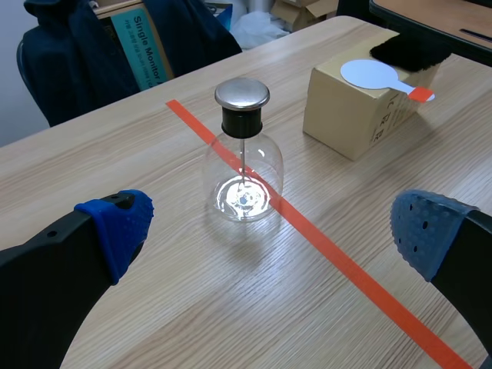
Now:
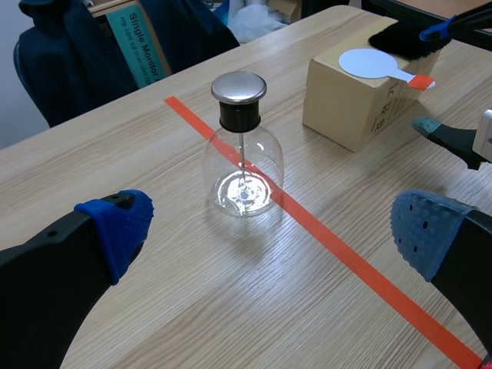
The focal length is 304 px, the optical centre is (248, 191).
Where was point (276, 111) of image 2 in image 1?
[277, 117]
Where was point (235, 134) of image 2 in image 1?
[236, 139]
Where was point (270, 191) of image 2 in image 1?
[269, 197]
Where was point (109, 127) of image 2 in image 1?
[110, 129]
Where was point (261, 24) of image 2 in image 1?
[264, 32]
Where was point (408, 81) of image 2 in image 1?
[408, 93]
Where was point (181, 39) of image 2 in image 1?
[184, 43]
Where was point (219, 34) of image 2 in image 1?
[222, 40]
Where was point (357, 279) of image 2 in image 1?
[353, 287]
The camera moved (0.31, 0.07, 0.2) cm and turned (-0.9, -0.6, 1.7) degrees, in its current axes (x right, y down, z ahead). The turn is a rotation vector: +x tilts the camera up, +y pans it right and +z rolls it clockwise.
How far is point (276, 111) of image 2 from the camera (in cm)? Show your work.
In image 1: (277, 117)
Lens distortion: small
Corrected for the turn = (277, 117) rotated by (0.9, 0.6, -1.7) degrees = (278, 111)
Parallax in x = 278 - 276 = 2 px, too small to triangulate
Estimated depth ~ 47.8 cm
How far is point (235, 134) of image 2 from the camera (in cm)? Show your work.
In image 1: (236, 139)
Lens distortion: small
Corrected for the turn = (236, 139) rotated by (0.9, 0.6, -1.7) degrees = (238, 134)
Parallax in x = 238 - 235 = 3 px, too small to triangulate
Estimated depth ~ 29.0 cm
